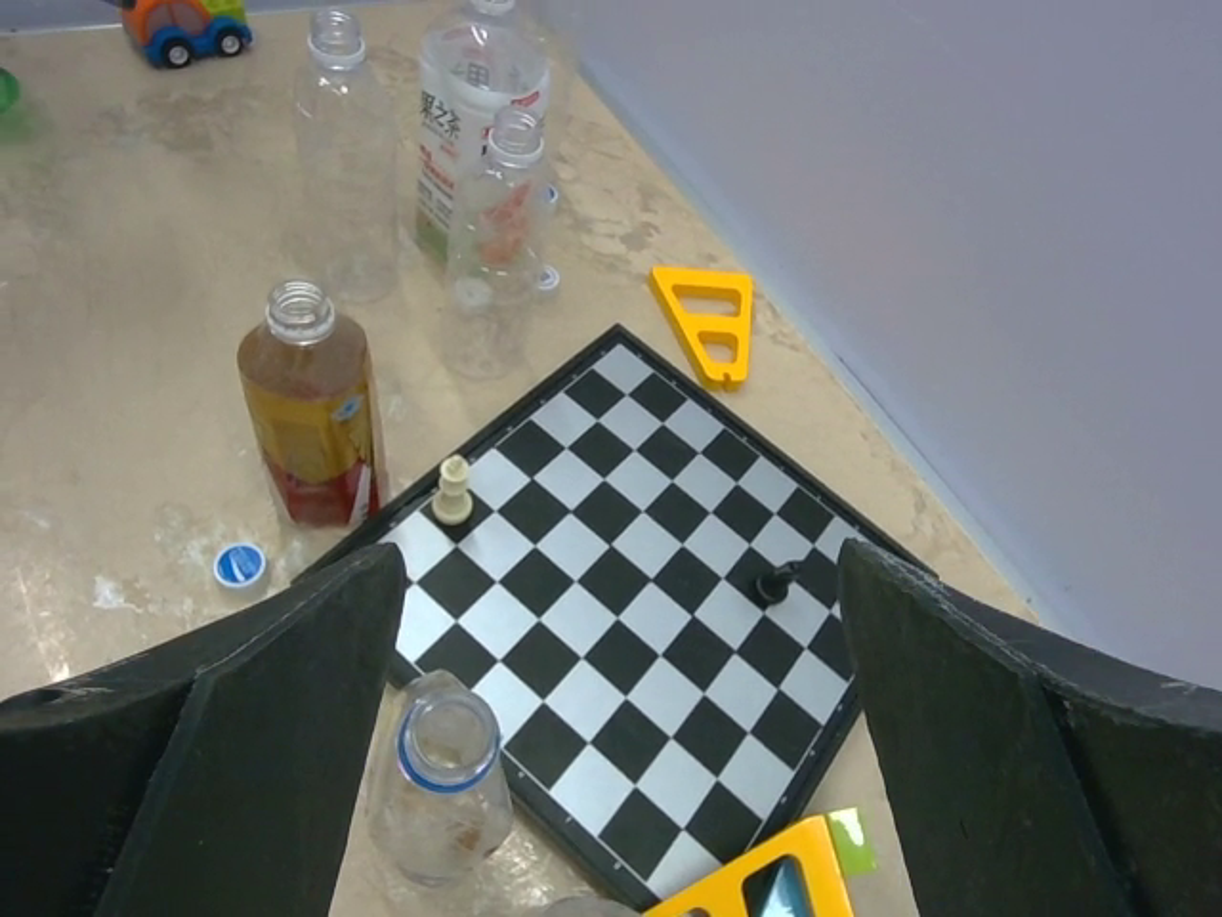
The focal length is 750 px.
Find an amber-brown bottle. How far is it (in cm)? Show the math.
Location: (302, 363)
Edge pixels: (250, 412), (373, 395)
Span in the image = √((373 - 250)² + (412 - 395)²) = 124 px
Actual span ≈ 6.3 cm
Distance from the camera = focal length · actual span / span in the image = 750 · 6.3 / 124 = 38.1 cm
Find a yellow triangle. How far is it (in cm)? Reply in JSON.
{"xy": [697, 329], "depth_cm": 63.5}
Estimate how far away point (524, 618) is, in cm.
46.4
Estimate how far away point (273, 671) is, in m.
0.096
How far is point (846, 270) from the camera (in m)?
0.654
